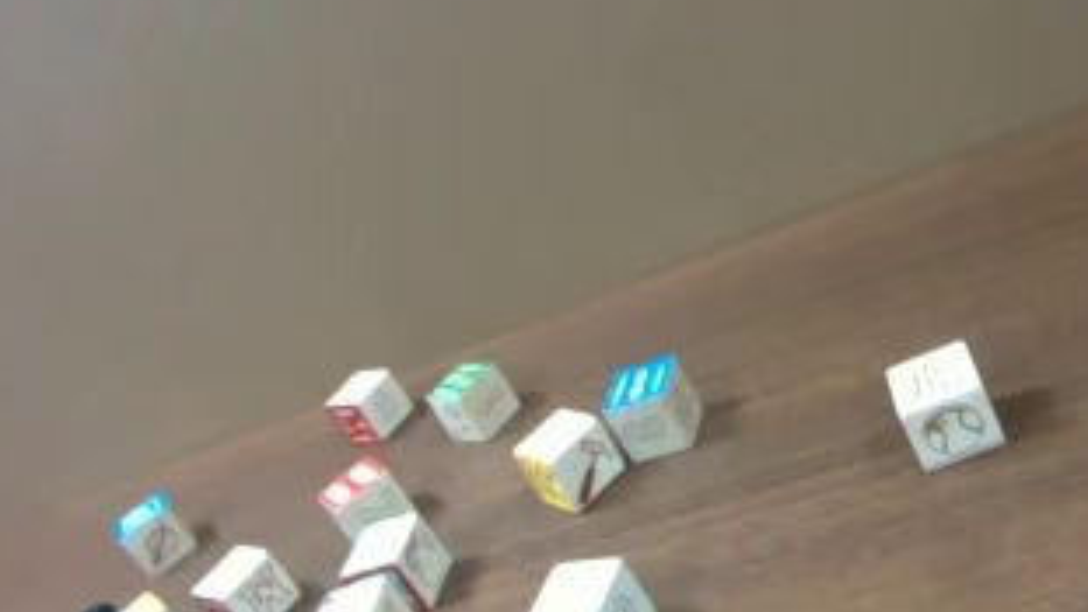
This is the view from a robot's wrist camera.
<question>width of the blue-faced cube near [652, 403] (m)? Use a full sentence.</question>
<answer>Side to side, the width of the blue-faced cube near [652, 403] is about 0.036 meters.</answer>
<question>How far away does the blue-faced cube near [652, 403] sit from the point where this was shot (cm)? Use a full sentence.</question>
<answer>Looking through the camera, the blue-faced cube near [652, 403] is about 47.3 centimeters away.</answer>
